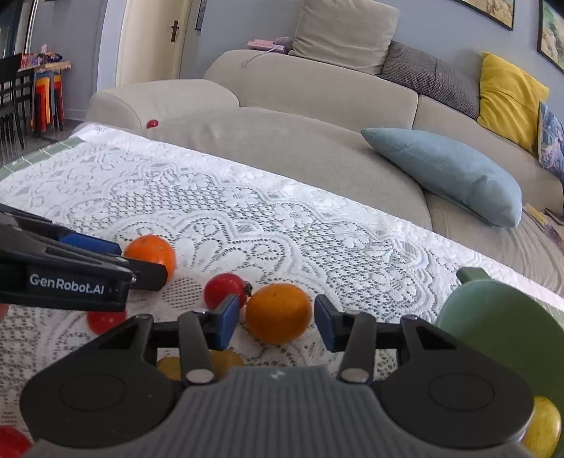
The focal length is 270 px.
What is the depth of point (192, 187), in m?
0.34
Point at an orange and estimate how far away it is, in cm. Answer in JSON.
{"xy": [279, 310], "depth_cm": 16.5}
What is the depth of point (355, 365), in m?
0.06
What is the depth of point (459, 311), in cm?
14.1
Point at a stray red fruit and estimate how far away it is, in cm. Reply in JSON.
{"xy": [224, 285], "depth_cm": 18.3}
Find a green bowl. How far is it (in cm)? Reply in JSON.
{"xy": [490, 315], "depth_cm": 15.1}
